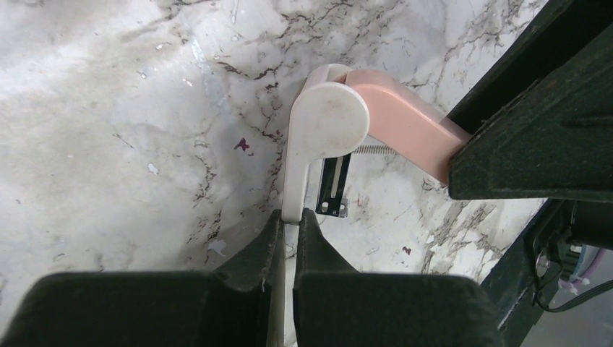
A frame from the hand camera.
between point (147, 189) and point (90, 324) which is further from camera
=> Point (147, 189).
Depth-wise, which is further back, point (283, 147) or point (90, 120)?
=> Point (283, 147).
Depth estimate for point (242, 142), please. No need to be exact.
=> 142 mm.
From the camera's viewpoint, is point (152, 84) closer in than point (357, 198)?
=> Yes.
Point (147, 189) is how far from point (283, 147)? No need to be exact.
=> 63 mm.
